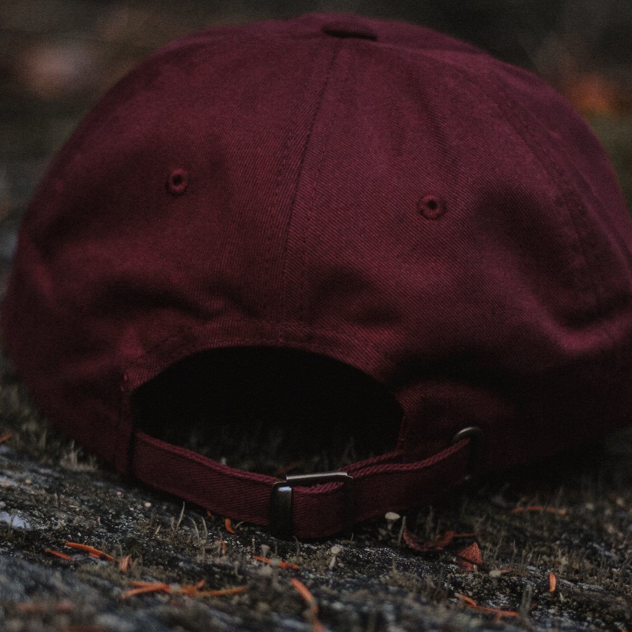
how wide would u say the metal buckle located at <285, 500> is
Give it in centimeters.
about 2.4 cm
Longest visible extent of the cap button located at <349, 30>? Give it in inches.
about 0.7 in
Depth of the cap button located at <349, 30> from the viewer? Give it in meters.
about 0.326 m
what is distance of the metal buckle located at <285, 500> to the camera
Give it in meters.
about 0.282 m
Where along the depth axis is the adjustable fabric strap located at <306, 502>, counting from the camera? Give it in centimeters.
about 28.3 cm
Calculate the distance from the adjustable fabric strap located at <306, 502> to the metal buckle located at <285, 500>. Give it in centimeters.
about 0.5 cm
